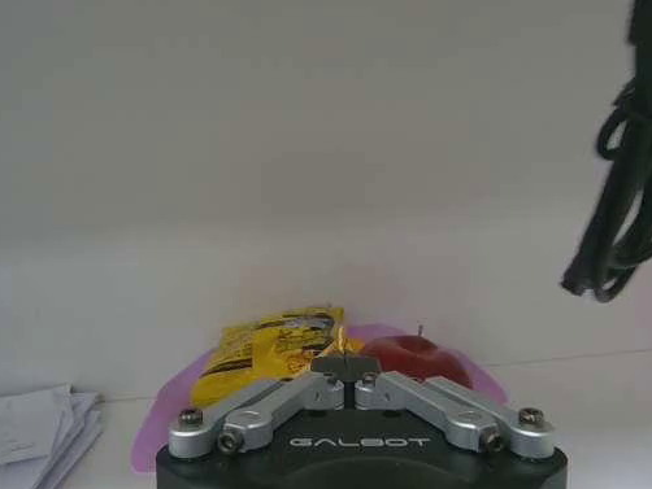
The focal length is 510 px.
distance camera the yellow snack pack at column 266, row 345
(in centimeters)
Answer:
About 32.0 centimeters
Please identify which of the red apple at column 416, row 356 and the spot at column 30, row 131 is nearest the camera.
Answer:
The red apple at column 416, row 356
Could you figure out which of the spot at column 385, row 9 and the spot at column 352, row 287 is farther away?
Answer:
The spot at column 352, row 287
What depth would a depth sensor at the camera report for the spot at column 159, row 22? (in centimeters)
Answer:
About 34.6 centimeters
20 centimeters — is the spot at column 147, row 357 closer than that to the camera?
Answer:
No
